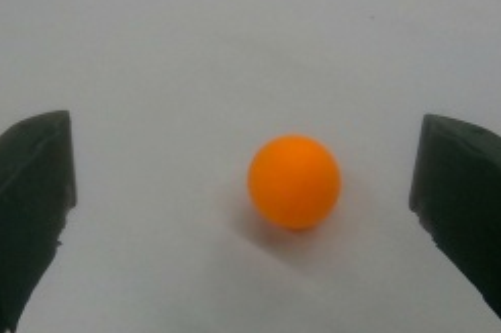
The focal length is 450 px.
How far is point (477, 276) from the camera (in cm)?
7.6
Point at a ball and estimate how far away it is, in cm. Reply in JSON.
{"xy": [295, 182], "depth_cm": 18.5}
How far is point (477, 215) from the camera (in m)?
0.076
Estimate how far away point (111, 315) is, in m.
0.179
